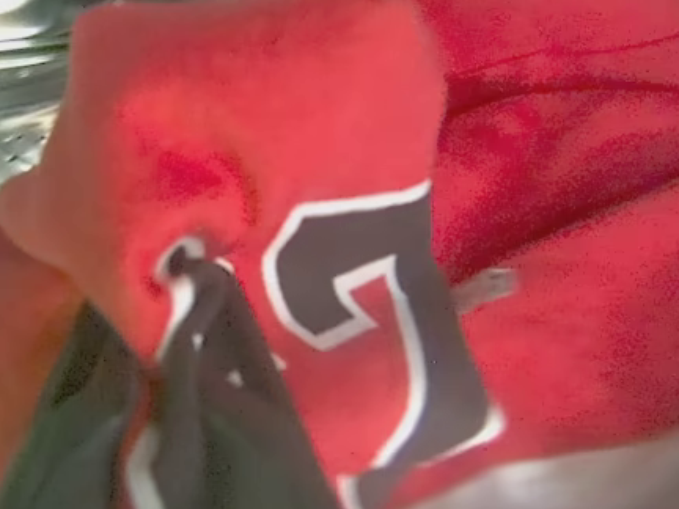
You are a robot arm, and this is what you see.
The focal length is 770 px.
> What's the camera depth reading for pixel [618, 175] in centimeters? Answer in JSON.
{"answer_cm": 22.2}
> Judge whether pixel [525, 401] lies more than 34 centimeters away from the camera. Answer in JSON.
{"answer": false}
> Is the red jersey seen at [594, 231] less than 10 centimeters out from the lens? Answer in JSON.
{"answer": false}
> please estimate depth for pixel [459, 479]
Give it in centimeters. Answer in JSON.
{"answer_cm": 18.9}
